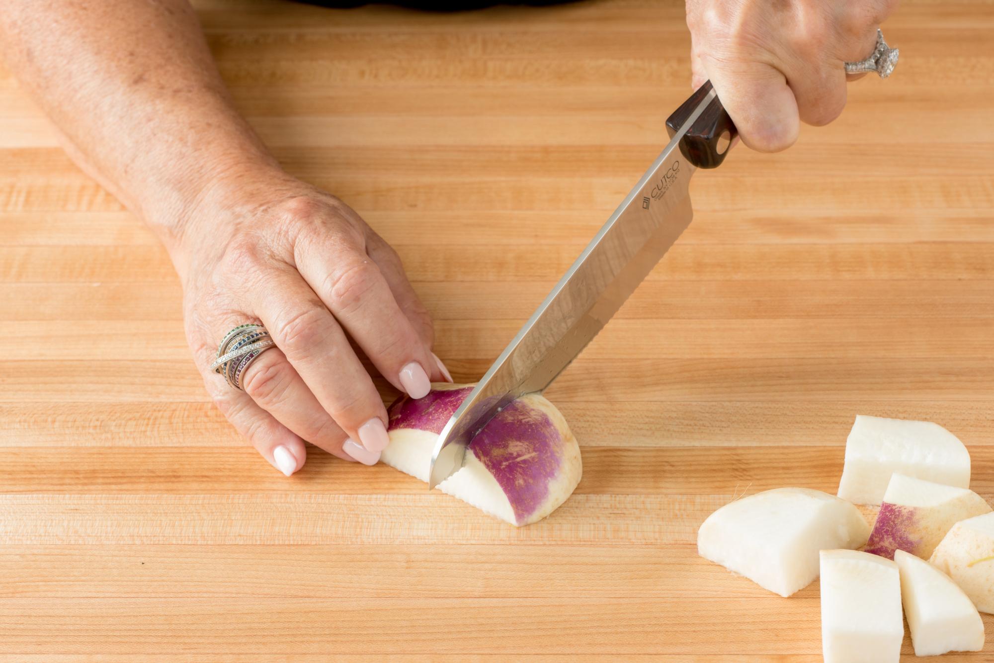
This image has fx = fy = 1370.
Input: Estimate the distance that separates the kitchen knife at (595, 275) and the stacked rings at (240, 351). No need to be exact. Write numbers in words.
Output: fourteen centimetres
